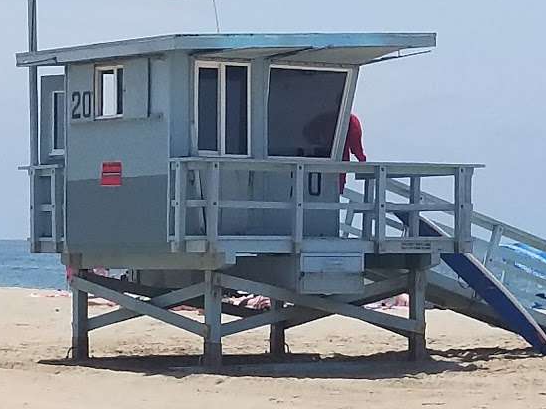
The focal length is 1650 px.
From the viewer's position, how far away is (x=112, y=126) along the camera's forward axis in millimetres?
19409

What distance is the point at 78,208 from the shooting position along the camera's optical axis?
19.9 meters

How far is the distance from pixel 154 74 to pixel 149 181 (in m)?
1.27

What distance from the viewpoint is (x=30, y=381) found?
17.4 m

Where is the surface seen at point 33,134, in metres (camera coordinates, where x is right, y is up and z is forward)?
(-3.05, 0.90, 20.96)

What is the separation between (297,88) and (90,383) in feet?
15.1

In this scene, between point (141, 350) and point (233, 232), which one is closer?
point (233, 232)

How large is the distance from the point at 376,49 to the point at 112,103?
126 inches

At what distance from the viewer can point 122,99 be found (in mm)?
19383

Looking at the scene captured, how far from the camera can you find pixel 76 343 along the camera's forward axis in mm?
20807

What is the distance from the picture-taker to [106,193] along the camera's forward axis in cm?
1943

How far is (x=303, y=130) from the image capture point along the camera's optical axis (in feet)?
65.0

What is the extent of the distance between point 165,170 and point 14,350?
4654 millimetres

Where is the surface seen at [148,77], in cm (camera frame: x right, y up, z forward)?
(-145, 147, 1906)

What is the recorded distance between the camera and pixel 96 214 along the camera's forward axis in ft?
64.6

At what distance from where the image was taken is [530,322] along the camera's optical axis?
20.7 metres

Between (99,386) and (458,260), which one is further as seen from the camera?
(458,260)

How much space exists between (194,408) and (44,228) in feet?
20.7

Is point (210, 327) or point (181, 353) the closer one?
point (210, 327)

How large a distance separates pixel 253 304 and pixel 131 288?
8.75 metres

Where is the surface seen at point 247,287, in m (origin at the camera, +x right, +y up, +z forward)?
(-0.30, -0.95, 18.85)
